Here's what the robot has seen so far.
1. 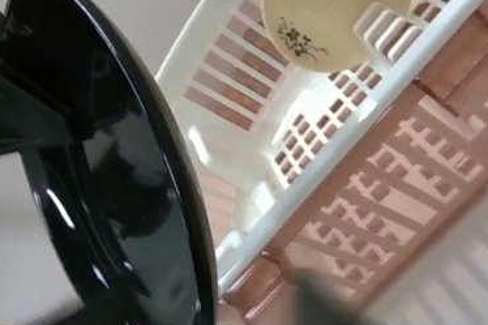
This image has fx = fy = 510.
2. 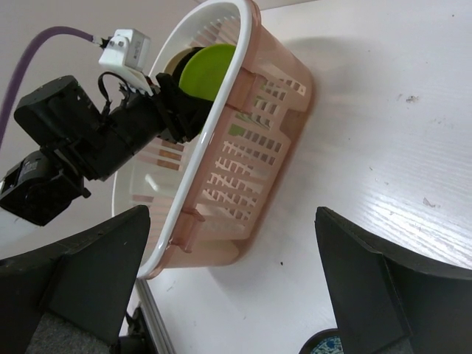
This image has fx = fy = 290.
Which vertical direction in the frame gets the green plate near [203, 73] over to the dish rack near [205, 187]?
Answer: down
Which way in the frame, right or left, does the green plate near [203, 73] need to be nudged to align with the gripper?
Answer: right
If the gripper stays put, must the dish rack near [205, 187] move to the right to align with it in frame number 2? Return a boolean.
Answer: true
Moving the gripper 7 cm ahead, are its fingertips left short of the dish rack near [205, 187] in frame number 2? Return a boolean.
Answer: true
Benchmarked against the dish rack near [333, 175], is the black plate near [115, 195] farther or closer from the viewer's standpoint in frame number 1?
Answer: closer
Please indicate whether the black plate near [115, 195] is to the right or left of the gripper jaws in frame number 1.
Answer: left
